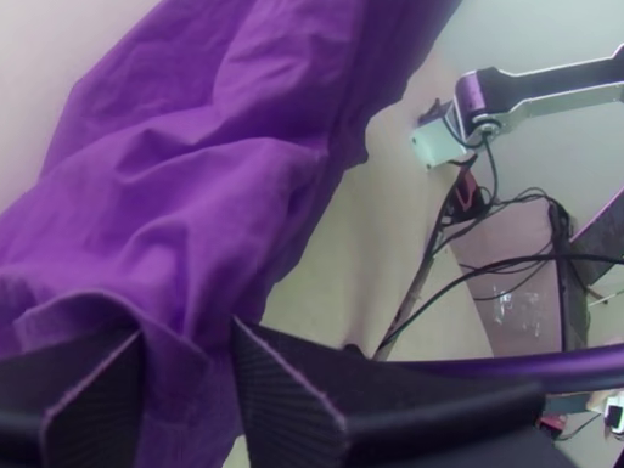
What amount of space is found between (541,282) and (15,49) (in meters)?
0.958

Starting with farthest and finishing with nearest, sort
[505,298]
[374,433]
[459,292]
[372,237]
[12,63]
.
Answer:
[505,298] → [459,292] → [372,237] → [12,63] → [374,433]

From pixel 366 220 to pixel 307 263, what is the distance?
0.327 feet

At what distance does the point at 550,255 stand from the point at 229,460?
795 millimetres

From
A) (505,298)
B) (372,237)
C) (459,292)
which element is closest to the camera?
(372,237)

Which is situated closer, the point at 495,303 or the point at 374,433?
the point at 374,433

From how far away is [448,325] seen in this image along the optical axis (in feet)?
1.672

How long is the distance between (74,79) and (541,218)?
2.986 ft

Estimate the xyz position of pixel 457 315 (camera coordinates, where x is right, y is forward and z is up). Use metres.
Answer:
(0.200, 0.533, -0.106)

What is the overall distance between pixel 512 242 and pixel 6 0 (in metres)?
0.972

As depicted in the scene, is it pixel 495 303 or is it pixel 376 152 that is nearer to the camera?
pixel 376 152

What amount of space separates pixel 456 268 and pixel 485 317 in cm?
41.2

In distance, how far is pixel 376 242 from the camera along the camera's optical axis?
0.433m

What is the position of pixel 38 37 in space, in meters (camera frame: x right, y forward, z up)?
(-0.188, 0.230, 0.146)

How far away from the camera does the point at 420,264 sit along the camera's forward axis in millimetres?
485

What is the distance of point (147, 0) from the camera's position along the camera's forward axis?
0.997 feet

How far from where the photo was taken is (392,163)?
0.489 metres

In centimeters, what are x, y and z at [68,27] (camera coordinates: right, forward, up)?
(-17.3, 24.9, 15.9)

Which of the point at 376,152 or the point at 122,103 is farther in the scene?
the point at 376,152

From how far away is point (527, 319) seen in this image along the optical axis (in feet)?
2.747

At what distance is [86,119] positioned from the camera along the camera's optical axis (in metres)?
0.223

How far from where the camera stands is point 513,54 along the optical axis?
1.135 metres

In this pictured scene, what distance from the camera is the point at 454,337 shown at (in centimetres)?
51.8
